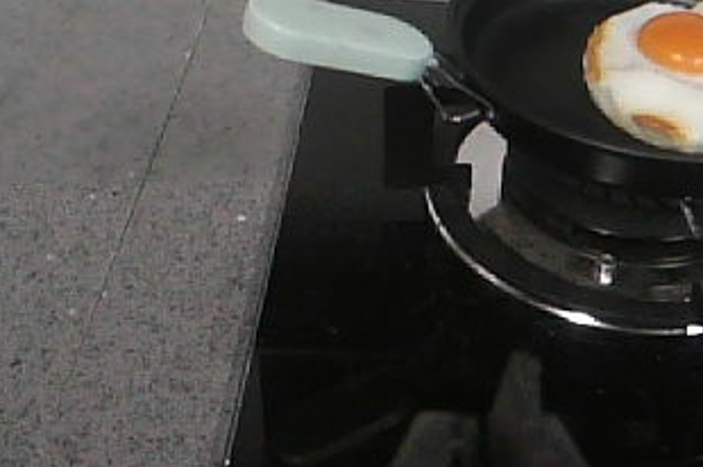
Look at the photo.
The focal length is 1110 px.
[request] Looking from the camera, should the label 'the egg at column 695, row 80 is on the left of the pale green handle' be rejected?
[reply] Yes
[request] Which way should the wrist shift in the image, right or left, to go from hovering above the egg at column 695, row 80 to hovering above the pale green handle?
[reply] Left
